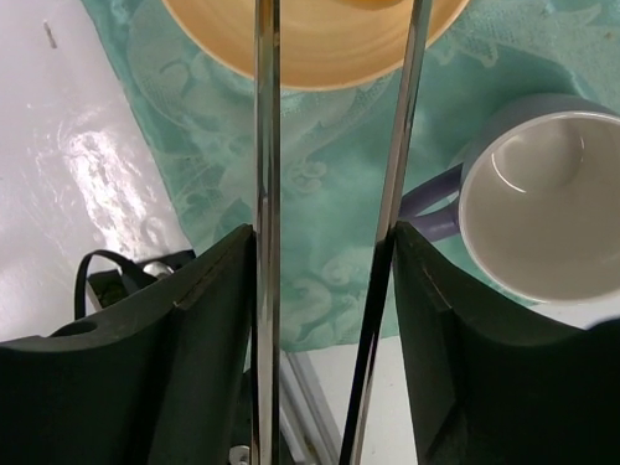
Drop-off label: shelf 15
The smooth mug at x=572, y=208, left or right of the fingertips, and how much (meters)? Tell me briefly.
0.120 meters to the right, more or less.

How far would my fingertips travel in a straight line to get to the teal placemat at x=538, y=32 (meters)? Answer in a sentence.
That's about 0.183 meters.

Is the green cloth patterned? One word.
Yes

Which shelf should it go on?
Shelf 15

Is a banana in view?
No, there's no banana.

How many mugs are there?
There is one mug.

